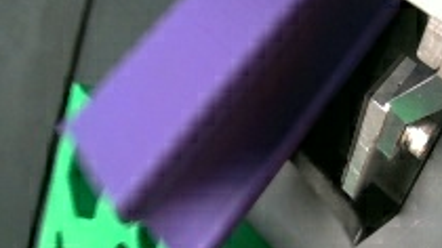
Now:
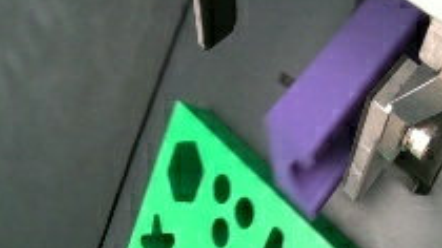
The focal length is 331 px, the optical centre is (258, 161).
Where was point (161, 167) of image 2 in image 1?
[60, 170]
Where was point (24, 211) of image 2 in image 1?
out of view
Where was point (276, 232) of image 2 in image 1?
out of view
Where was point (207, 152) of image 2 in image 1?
hidden
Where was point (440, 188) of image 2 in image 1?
[418, 206]
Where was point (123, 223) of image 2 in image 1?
hidden
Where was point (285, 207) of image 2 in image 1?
hidden
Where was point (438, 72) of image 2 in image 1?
on the gripper
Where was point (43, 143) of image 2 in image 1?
out of view
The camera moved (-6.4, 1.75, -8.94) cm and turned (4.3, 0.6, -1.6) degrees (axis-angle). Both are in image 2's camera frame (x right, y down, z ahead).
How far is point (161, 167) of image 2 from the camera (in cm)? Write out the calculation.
Same point in image 1: (60, 170)
Lens distortion: small
Without the rotation = (60, 170) rotated by (-4.3, -0.6, 1.6) degrees = (54, 189)
Disparity in x = 54 - 161 = -107 px
Pixels from centre = 54 - 258 = -204 px
Depth = (focal length × move right - pixels from centre × move ahead) / disparity = (331 × (-6.4) - (-204) × (-8.94)) / (-107) = (-2118.4 - 1823.76) / (-107) = -3942.16 / (-107) = 36.8 cm
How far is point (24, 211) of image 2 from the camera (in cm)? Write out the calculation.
Same point in image 1: out of view, so can't triangulate
Estimated depth ≈ 46.0 cm
